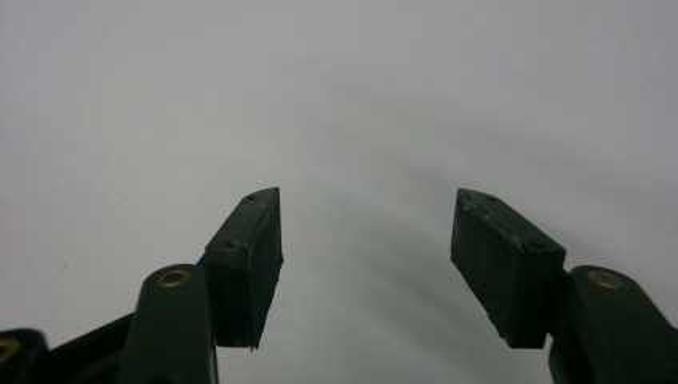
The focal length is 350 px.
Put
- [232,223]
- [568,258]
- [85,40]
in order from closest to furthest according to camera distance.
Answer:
[232,223] → [568,258] → [85,40]

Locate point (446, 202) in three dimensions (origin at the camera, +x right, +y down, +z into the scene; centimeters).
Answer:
(4.8, 0.4, 15.3)

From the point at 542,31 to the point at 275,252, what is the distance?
17.2 centimetres

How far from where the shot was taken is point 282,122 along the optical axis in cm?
18.1

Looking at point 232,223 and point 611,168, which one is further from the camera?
point 611,168

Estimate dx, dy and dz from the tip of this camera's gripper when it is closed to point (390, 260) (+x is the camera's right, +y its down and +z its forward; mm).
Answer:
(14, 21, 37)

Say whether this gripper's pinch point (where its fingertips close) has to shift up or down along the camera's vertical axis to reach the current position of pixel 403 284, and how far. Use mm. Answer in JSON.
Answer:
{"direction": "down", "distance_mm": 30}

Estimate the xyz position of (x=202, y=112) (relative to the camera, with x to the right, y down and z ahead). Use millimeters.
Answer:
(-75, -45, 192)

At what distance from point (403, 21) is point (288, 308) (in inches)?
6.24

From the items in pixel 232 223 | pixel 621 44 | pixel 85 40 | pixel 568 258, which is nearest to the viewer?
pixel 232 223

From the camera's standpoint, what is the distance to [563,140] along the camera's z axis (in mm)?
152

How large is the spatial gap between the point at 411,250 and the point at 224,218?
0.09m

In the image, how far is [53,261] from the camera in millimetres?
179

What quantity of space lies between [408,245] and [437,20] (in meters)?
0.12

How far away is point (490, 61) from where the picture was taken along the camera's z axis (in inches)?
6.72

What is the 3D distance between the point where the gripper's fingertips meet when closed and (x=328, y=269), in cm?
5.0

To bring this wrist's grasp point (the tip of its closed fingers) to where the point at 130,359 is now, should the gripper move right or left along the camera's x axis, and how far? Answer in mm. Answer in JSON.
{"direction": "left", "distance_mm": 40}

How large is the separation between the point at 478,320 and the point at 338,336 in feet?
0.19

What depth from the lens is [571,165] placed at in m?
0.15

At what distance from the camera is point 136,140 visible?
194 mm

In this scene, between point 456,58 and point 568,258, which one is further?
point 456,58

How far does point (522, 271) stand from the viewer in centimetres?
7.2

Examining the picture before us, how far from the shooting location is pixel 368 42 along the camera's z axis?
0.19 metres

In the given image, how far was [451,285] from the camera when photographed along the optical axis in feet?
0.47

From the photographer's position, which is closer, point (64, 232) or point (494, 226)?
point (494, 226)

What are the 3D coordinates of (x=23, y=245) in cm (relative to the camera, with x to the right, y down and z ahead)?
(-16.9, 2.8, 18.6)

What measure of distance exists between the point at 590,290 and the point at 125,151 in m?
0.21
